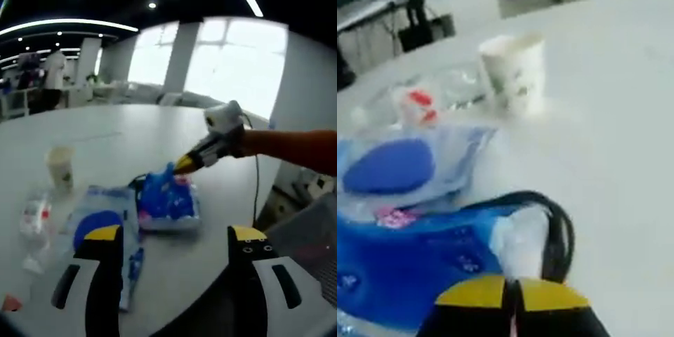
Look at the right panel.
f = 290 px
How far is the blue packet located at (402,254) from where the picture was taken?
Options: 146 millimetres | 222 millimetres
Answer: 146 millimetres
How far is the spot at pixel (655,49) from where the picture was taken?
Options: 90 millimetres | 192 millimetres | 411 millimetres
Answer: 411 millimetres
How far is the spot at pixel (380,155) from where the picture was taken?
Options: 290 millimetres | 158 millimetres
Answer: 290 millimetres
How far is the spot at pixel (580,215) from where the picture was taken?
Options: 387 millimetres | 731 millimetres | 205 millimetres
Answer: 205 millimetres
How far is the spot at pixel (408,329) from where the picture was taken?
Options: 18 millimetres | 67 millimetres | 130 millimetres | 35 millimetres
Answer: 130 millimetres
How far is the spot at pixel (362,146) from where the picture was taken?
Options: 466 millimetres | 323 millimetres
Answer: 323 millimetres
